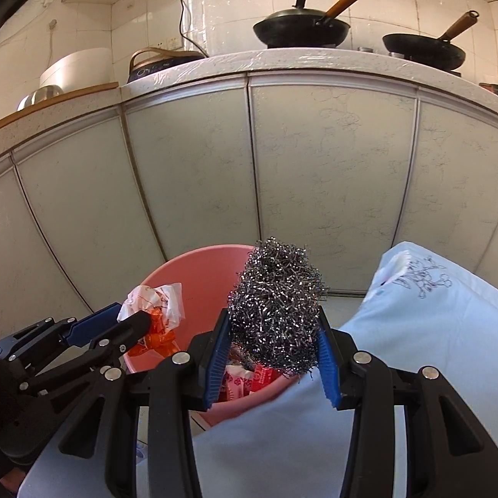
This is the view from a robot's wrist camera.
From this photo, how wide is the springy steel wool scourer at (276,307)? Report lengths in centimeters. Probably around 4.5 cm.
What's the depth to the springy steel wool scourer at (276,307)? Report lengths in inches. It's roughly 4.1 in from the lens.
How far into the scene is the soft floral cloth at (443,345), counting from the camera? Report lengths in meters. Close to 0.189 m.
